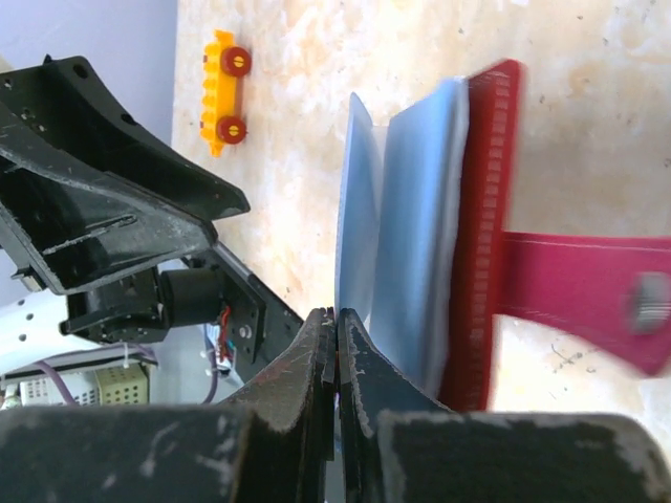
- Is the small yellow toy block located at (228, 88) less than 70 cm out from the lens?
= yes
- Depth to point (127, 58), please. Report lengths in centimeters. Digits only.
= 65.4
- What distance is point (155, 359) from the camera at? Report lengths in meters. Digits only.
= 0.800
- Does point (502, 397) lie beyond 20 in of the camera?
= no
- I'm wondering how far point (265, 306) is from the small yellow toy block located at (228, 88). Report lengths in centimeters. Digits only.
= 21.6
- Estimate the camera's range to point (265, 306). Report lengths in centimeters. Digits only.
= 44.0
